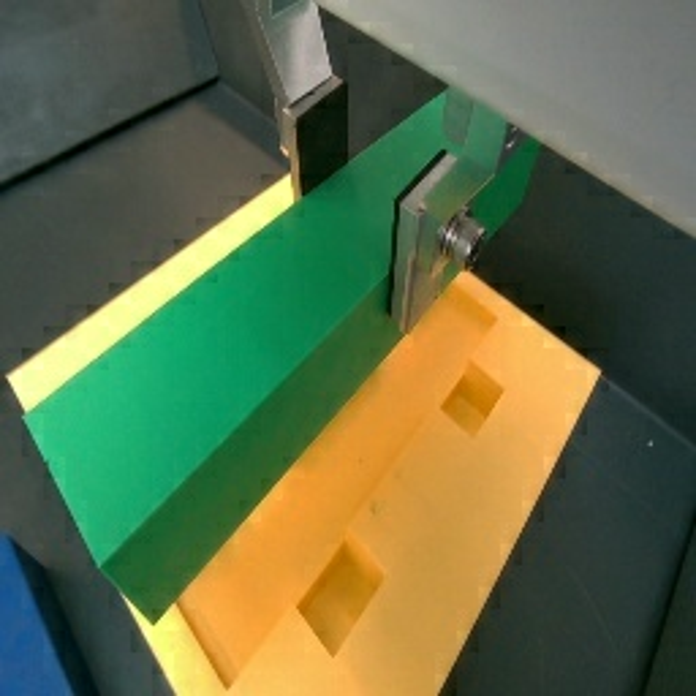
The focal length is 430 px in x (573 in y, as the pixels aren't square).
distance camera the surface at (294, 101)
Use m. 0.127 m from the camera.
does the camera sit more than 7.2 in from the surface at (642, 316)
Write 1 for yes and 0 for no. 1
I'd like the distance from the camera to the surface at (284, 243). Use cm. Approximately 12.7 cm.
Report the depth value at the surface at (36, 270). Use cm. It's roughly 33.5 cm from the lens.
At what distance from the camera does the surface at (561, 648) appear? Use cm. Somewhere near 21.7 cm.
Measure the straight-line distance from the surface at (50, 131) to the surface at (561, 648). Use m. Approximately 0.512 m.
